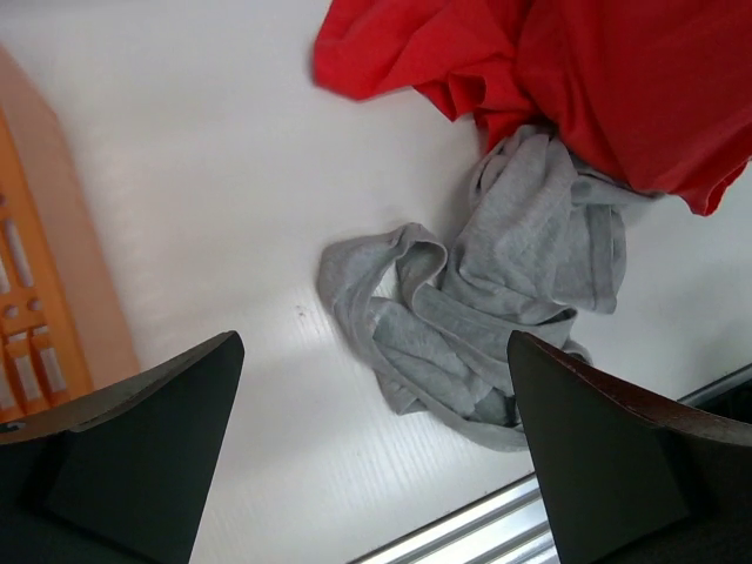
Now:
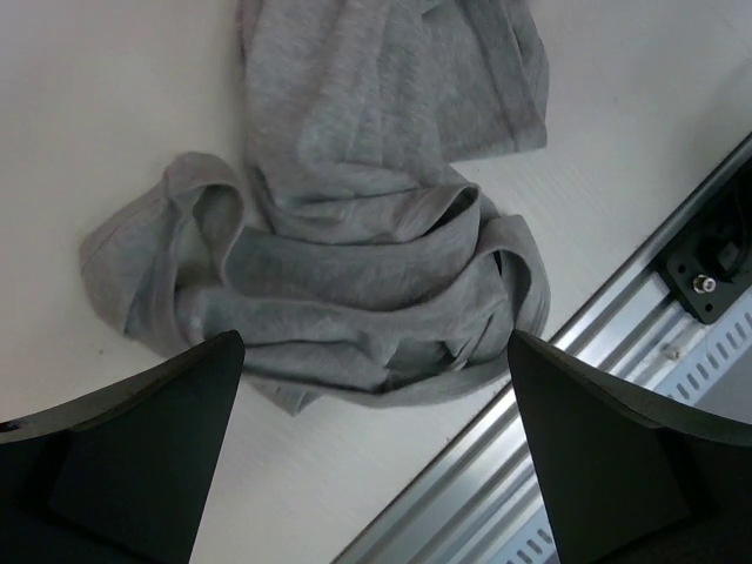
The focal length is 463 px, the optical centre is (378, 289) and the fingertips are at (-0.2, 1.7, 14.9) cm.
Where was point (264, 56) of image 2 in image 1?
[496, 193]
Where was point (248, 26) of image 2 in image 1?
[487, 178]
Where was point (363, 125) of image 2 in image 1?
[525, 249]
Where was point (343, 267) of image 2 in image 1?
[475, 326]
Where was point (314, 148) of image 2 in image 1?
[502, 247]
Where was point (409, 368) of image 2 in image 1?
[485, 416]
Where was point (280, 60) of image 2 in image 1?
[502, 199]
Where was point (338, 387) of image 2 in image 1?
[442, 403]
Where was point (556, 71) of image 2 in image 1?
[629, 274]
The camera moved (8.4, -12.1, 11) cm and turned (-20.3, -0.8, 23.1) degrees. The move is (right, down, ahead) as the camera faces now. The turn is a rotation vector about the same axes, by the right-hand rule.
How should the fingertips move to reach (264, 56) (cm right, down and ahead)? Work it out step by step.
Same point in image 1: (496, 193)
Lens distortion: small
Without the rotation = (496, 193) rotated by (20.3, 0.8, -23.1) degrees = (432, -47)
Shift in x = 432 − 264 = 168 px
Pixels from centre = 432 − 378 = 54 px
Depth = (focal length × move right − pixels from centre × move ahead) ÷ shift = (463 × 8.4 − 54 × 11) ÷ 168 = (3889.2 − 594) ÷ 168 = 3295.2 ÷ 168 = 19.6 cm
Right of the camera = (x − centre x) × depth ÷ focal length = (264 − 378) × 19.6 ÷ 463 = -4.8 cm
Down from the camera = (y − centre y) × depth ÷ focal length = (56 − 289) × 19.6 ÷ 463 = -9.9 cm
From the fingertips = (right, down, depth) − fingertips = (-4.8, -9.9, 19.6) − (-0.2, 1.7, 14.9) = (-4.6, -11.6, 4.7) cm
Between the fingers? no
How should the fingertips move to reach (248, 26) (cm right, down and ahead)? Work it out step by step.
Same point in image 1: (487, 178)
Lens distortion: small
Without the rotation = (487, 178) rotated by (20.3, 0.8, -23.1) degrees = (415, -62)
Shift in x = 415 − 248 = 167 px
Pixels from centre = 415 − 378 = 37 px
Depth = (focal length × move right − pixels from centre × move ahead) ÷ shift = (463 × 8.4 − 37 × 11) ÷ 167 = (3889.2 − 407) ÷ 167 = 3482.2 ÷ 167 = 20.9 cm
Right of the camera ≈ -5.9 cm
Down from the camera ≈ -12.1 cm
From the fingertips = (right, down, depth) − fingertips = (-5.9, -12.1, 20.9) − (-0.2, 1.7, 14.9) = (-5.7, -13.8, 6.0) cm
Between the fingers? no
